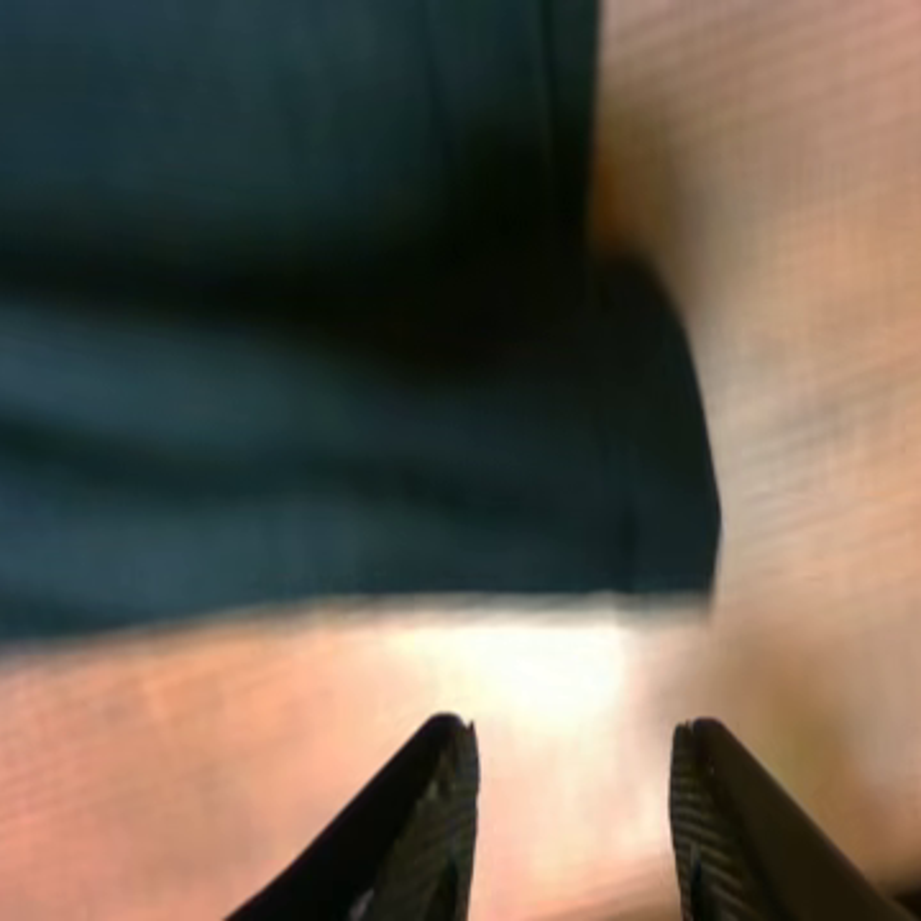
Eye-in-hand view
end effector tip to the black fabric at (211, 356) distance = 4.7 inches.
